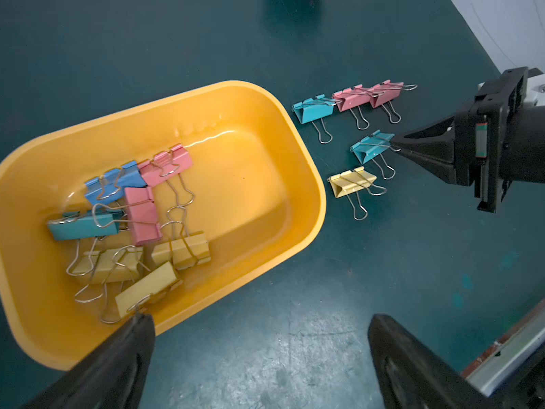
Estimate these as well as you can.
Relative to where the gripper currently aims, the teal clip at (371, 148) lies fourteen centimetres to the right and one centimetre up.
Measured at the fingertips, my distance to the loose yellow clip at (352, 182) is twenty-two centimetres.
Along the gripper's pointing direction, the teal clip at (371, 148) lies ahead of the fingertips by twenty-two centimetres.
